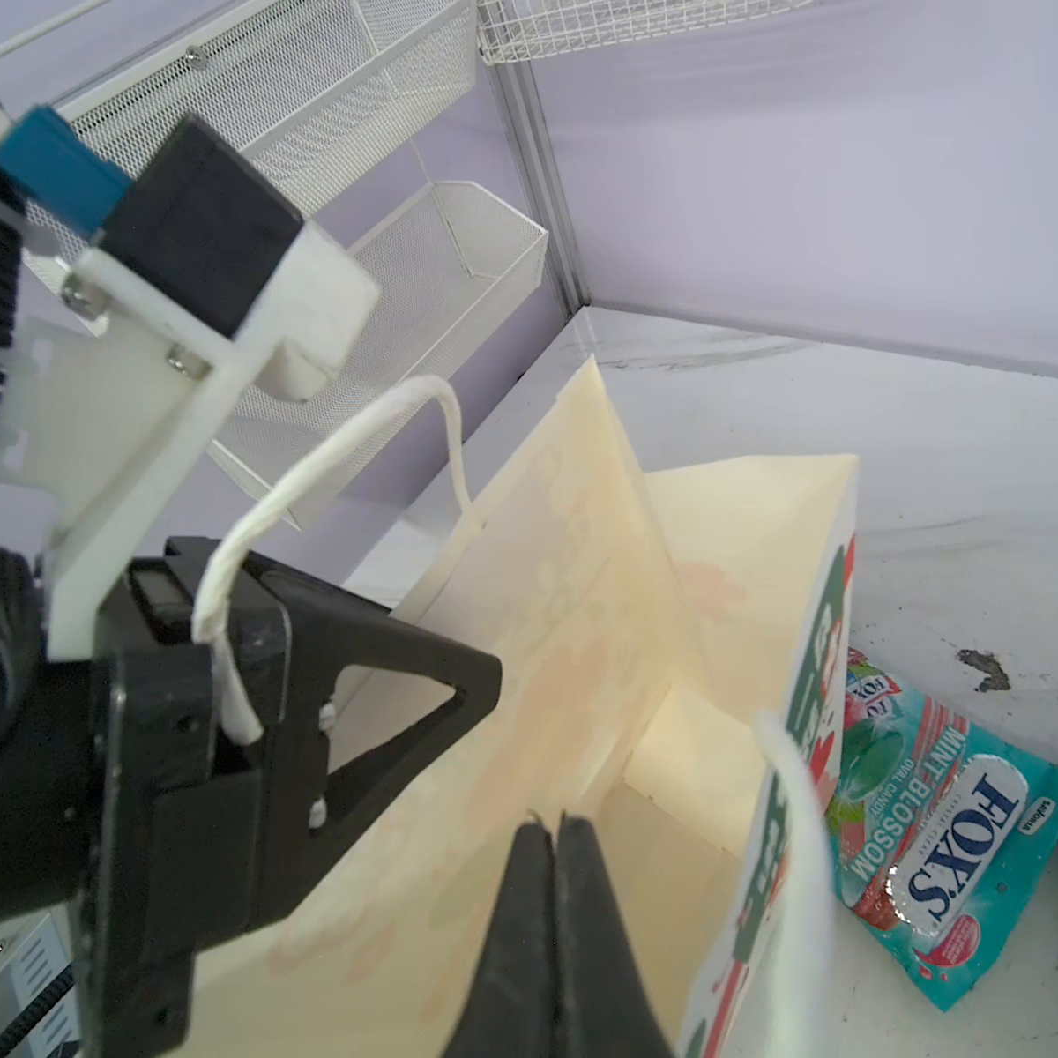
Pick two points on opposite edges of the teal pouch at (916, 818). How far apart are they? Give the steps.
Actual size ≈ 11.8 cm
Opposite edges: (862, 919), (969, 722)
Size in pixels = √((969 − 862)² + (919 − 722)²) = 224 px
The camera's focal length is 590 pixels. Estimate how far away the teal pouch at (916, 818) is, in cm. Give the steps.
Depth = focal length × actual size / size in pixels = 590 × 11.8 / 224 = 31.1 cm
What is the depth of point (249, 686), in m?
0.11
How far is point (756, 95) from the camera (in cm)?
52.4
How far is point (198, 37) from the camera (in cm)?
42.0
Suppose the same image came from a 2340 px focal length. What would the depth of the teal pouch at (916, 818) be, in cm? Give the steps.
Depth = focal length × actual size / size in pixels = 2340 × 11.8 / 224 = 123.3 cm
